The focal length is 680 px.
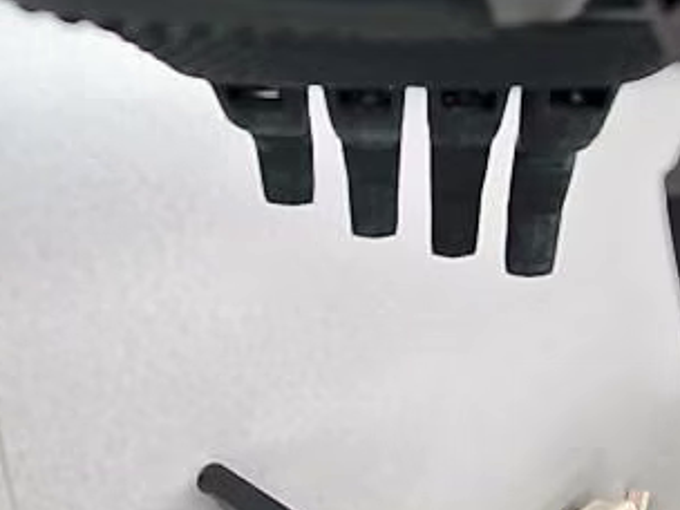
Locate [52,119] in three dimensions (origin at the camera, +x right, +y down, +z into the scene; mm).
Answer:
(-224, -106, 571)

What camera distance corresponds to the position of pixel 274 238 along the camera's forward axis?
720 mm

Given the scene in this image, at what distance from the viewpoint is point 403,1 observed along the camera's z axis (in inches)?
2.44

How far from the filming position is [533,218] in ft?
0.47

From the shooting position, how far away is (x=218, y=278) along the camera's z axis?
683 millimetres

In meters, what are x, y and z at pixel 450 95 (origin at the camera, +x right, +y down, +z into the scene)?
(0.017, -0.024, 0.103)

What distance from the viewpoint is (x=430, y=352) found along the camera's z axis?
902 millimetres

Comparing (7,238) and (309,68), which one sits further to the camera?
(7,238)

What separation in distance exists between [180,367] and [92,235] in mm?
152

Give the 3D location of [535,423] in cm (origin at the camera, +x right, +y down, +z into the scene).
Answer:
(33.2, 28.2, 109.5)

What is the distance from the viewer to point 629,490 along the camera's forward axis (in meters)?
1.31

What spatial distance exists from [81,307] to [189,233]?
0.382ft

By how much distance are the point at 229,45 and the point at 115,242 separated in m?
0.56

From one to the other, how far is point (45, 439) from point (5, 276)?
144 millimetres

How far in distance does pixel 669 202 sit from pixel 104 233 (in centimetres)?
58.2

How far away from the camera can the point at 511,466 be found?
41.84 inches

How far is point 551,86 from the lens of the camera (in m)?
0.09

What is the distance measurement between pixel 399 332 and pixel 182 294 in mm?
305

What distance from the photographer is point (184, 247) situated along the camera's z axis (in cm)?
65.7

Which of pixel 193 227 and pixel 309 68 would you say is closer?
pixel 309 68
